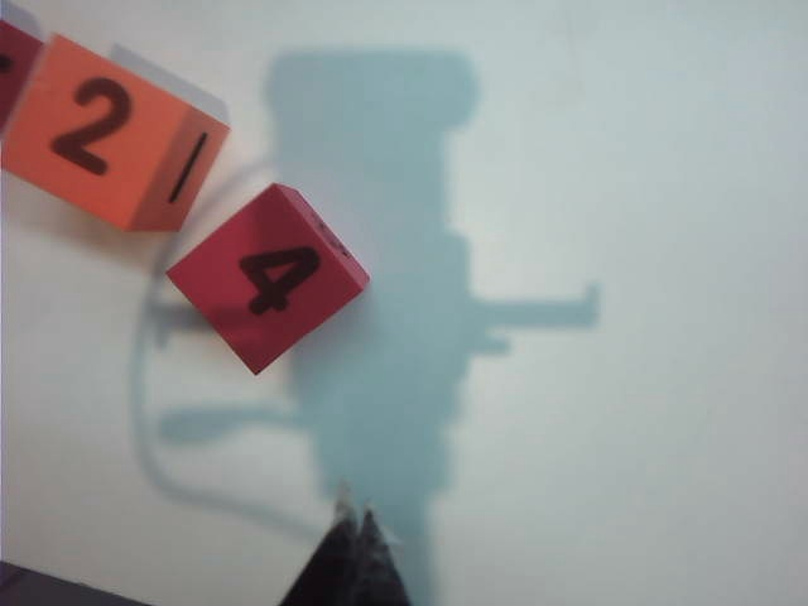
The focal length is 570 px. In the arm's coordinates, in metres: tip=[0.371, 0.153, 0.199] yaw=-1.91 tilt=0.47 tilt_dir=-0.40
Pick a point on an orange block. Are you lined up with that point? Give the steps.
Orange block: at (96, 135)
Spot straight below the gripper: (386, 352)
Offset right in the image ≈ -0.098 m
Offset up in the image ≈ 0.083 m
Image right, in the arm's axes = (cos(yaw), sin(yaw)) = (cos(-1.91), sin(-1.91)) = (-0.333, -0.943)
Image up, in the arm's axes = (-sin(yaw), cos(yaw)) = (0.943, -0.333)
Move = offset right * image right + offset up * image up = -0.098 * (-0.333, -0.943) + 0.083 * (0.943, -0.333) = (0.111, 0.065) m
Goal = tip + move = (0.371, 0.153) + (0.111, 0.065) = (0.482, 0.218) m
Distance to move = sqrt(0.111^2 + 0.065^2) = 0.129 m
Lined up (within 0.02 m)? 0.129 >= 0.02, so no
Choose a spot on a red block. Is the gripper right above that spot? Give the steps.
Red block: at (270, 274)
Spot straight below the gripper: (386, 352)
Offset right in the image ≈ -0.040 m
Offset up in the image ≈ 0.037 m
Image right, in the arm's axes = (cos(yaw), sin(yaw)) = (cos(-1.91), sin(-1.91)) = (-0.333, -0.943)
Image up, in the arm's axes = (-sin(yaw), cos(yaw)) = (0.943, -0.333)
Move = offset right * image right + offset up * image up = -0.040 * (-0.333, -0.943) + 0.037 * (0.943, -0.333) = (0.048, 0.025) m
Goal = tip + move = (0.371, 0.153) + (0.048, 0.025) = (0.419, 0.178) m
Distance to move = sqrt(0.048^2 + 0.025^2) = 0.054 m
Lined up (within 0.02 m)? 0.054 >= 0.02, so no
